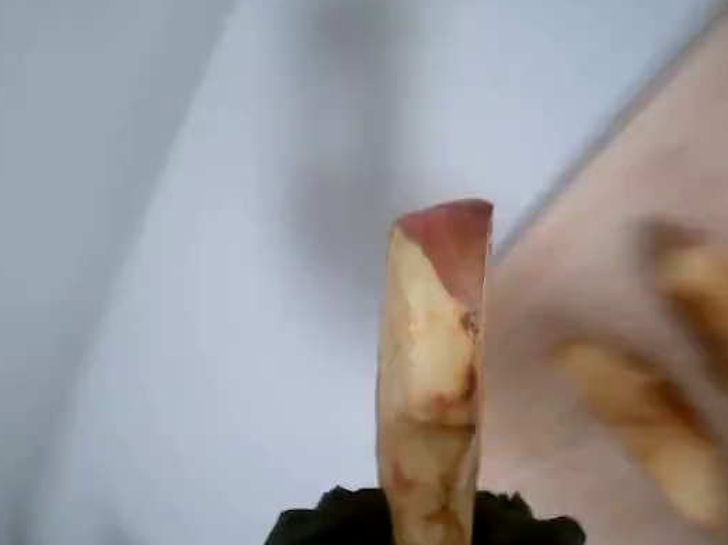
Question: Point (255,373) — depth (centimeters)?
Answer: 27.7 cm

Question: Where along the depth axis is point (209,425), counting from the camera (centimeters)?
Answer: 31.0 cm

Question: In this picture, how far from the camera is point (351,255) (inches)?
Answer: 9.0 in

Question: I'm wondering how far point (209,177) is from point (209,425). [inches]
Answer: 6.2 in

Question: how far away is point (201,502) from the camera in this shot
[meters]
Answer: 0.326 m

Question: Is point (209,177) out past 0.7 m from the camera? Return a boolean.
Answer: false

